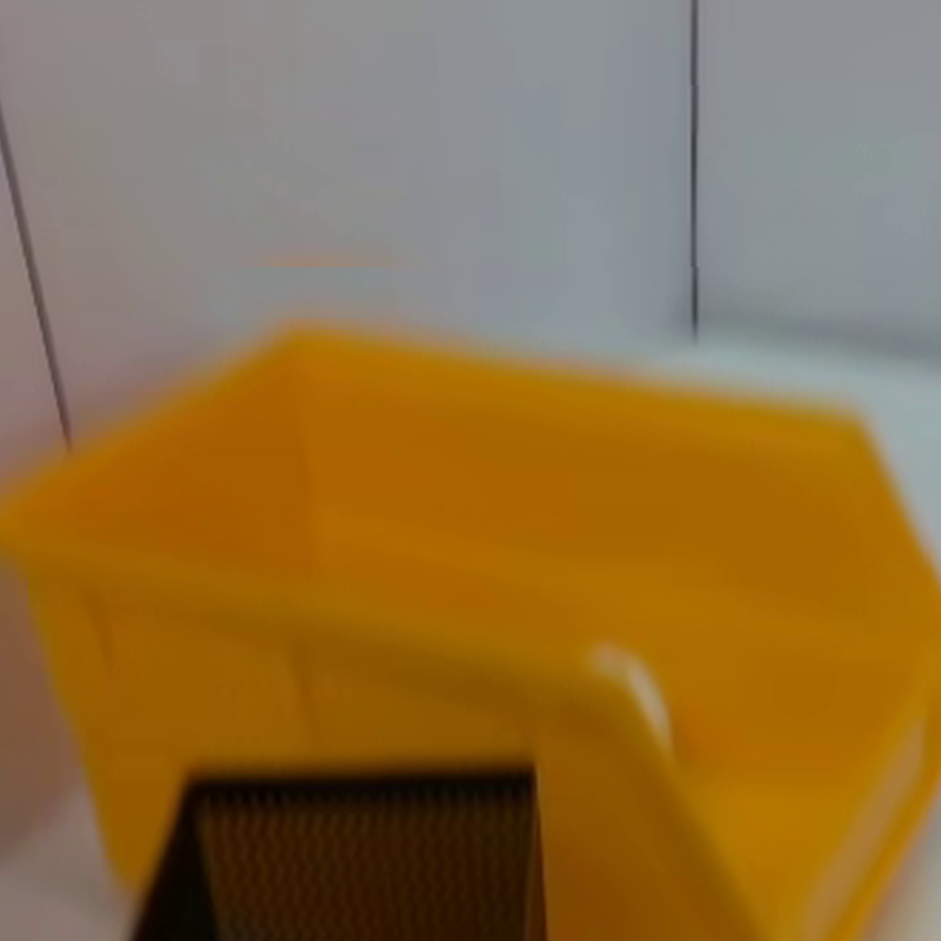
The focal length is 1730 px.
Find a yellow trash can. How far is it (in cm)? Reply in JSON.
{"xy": [370, 550], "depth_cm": 53.7}
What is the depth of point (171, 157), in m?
0.517
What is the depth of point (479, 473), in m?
0.508
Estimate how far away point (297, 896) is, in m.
0.359
